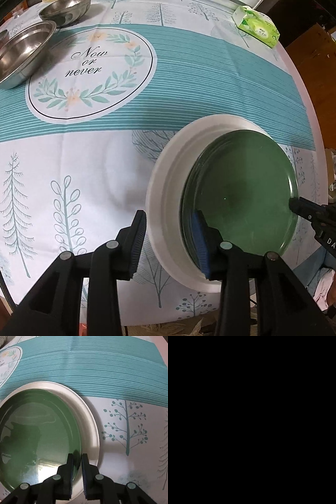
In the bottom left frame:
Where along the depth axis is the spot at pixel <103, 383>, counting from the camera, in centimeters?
It's 18.1 cm away.
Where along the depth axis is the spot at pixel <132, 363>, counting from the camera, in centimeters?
It's 19.0 cm away.
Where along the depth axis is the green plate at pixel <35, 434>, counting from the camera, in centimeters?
It's 15.3 cm away.
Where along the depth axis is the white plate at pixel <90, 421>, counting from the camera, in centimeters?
It's 15.1 cm away.
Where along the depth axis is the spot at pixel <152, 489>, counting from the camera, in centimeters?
It's 13.4 cm away.
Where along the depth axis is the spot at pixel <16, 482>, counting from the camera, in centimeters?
It's 13.3 cm away.
